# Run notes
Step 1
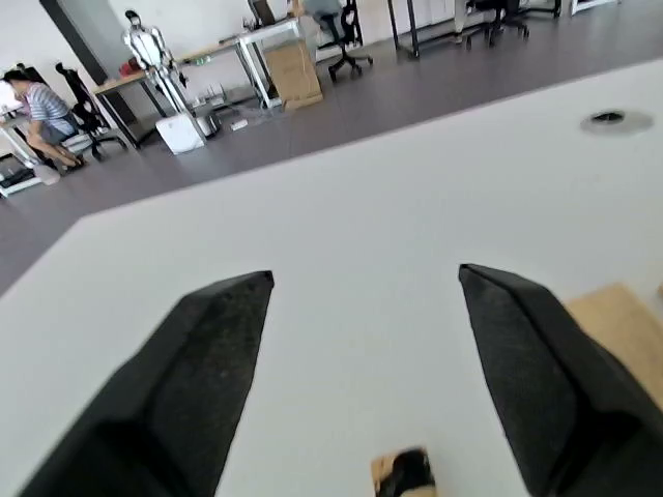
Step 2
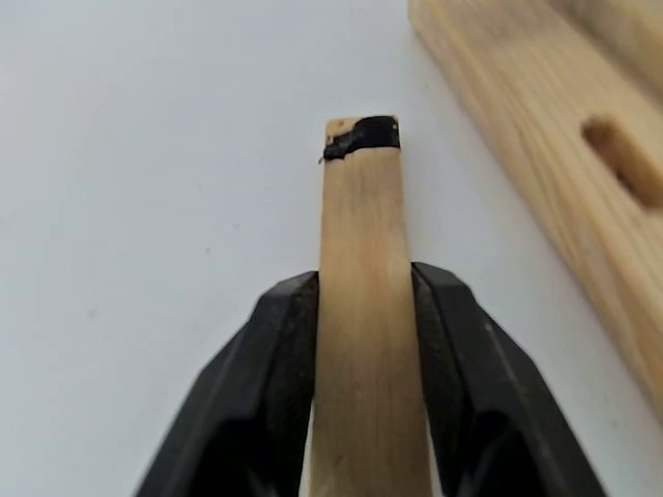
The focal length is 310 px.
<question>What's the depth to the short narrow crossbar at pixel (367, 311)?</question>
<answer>87 millimeters</answer>
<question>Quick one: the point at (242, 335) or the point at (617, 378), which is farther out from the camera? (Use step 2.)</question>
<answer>the point at (617, 378)</answer>
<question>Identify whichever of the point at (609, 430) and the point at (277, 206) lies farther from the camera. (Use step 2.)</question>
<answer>the point at (277, 206)</answer>
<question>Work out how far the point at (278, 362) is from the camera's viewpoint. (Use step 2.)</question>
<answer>61 millimeters</answer>
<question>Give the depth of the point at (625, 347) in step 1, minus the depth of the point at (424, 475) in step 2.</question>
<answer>76 millimeters</answer>
